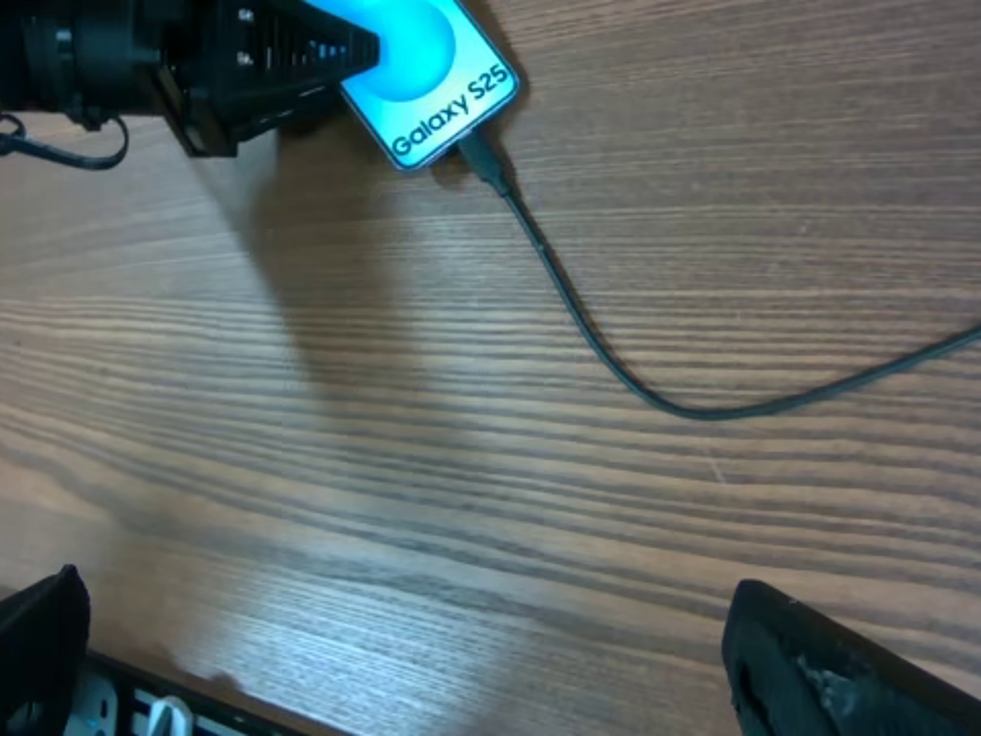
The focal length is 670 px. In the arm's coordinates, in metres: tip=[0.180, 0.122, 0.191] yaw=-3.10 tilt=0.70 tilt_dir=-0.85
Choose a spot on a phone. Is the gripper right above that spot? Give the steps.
Phone: pixel (442, 82)
Going straight down, the gripper lands at: (639, 494)
Error right in the image ≈ -0.080 m
Error up in the image ≈ 0.188 m
Image right, in the arm's axes = (cos(yaw), sin(yaw)) = (cos(-3.10), sin(-3.10)) = (-0.999, -0.042)
Image up, in the arm's axes = (-sin(yaw), cos(yaw)) = (0.042, -0.999)
Move = error right × image right + error up × image up = -0.080 × (-0.999, -0.042) + 0.188 × (0.042, -0.999) = (0.088, -0.184) m
Goal = tip + move = (0.180, 0.122) + (0.088, -0.184) = (0.268, -0.062) m
Length of the move = √(0.088² + (-0.184)²) = 0.204 m
Lined up (within 0.02 m)? 0.204 ≥ 0.02, so no
